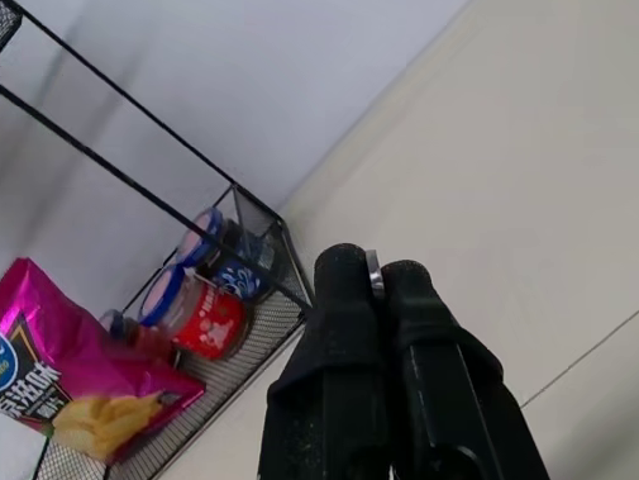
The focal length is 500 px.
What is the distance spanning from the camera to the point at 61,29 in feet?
1.531

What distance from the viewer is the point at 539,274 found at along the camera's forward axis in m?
0.244

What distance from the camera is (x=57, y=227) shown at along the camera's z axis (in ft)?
1.794

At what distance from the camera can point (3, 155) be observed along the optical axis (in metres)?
0.506

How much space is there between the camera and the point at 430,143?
1.335 ft

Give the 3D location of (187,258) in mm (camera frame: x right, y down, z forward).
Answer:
(-112, 16, 425)

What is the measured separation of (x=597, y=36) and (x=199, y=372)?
1.387 feet

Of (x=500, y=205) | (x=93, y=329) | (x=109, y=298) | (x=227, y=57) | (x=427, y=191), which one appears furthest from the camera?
(x=109, y=298)

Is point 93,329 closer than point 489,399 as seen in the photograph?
No

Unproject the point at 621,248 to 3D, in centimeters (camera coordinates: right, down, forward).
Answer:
(13.4, 0.4, 21.8)

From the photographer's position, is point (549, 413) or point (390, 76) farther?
point (390, 76)

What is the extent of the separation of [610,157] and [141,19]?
16.71 inches

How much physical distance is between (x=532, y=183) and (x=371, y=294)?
9.20 inches

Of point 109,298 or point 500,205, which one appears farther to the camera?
point 109,298

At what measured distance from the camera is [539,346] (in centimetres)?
21.9

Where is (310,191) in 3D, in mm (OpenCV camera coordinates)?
(-9, -51, 535)

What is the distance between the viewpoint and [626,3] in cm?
32.7

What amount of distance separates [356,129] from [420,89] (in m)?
0.088

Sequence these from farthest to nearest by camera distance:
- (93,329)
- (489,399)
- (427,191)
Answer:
(93,329) > (427,191) > (489,399)

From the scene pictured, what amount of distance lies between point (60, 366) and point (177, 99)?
28.1 centimetres

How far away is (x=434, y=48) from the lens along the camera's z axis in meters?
0.524

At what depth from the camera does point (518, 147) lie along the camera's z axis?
319 millimetres

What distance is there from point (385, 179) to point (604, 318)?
0.247 meters
